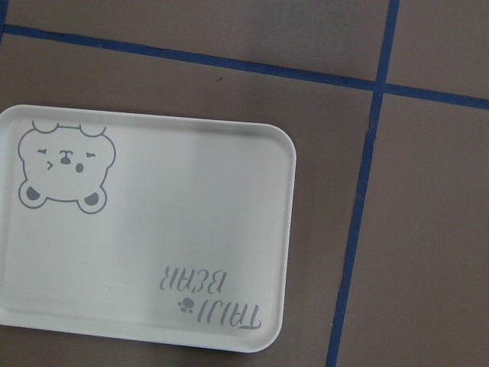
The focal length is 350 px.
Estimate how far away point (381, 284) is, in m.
0.350
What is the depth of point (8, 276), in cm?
36.3
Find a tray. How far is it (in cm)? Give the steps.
Location: (145, 223)
Opposite edges: (131, 339), (149, 115)
Apparent span = √((149 - 131)² + (339 - 115)²) = 225 px
Actual span ≈ 22.5 cm
Distance = focal length × actual span / apparent span = 350 × 22.5 / 225 = 35.0 cm
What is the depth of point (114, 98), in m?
0.364
